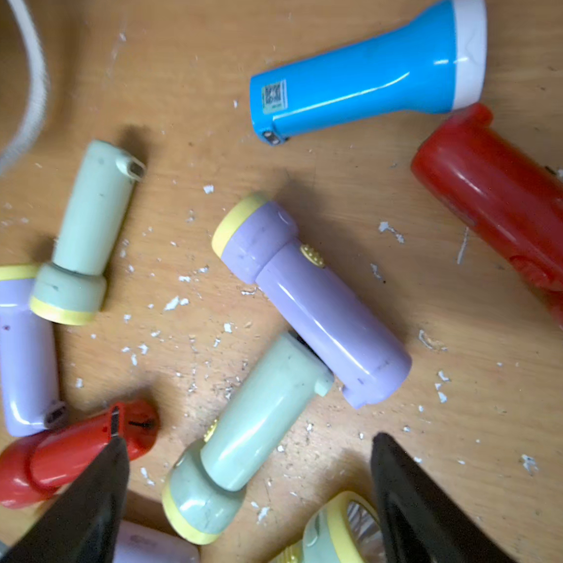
* **hand move to the blue flashlight (mm):** 60 to the right, 91 up and 127 forward
